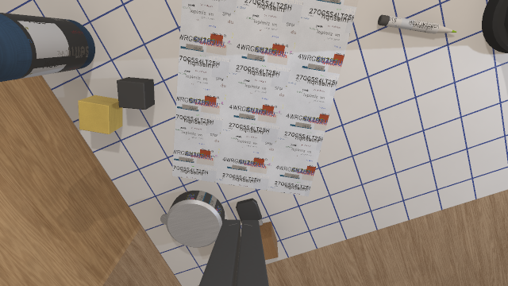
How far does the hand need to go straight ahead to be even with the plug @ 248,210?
~269 millimeters.
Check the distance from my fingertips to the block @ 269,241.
~323 millimeters.
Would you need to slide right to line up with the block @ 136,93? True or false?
False.
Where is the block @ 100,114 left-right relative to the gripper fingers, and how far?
196 millimeters left.
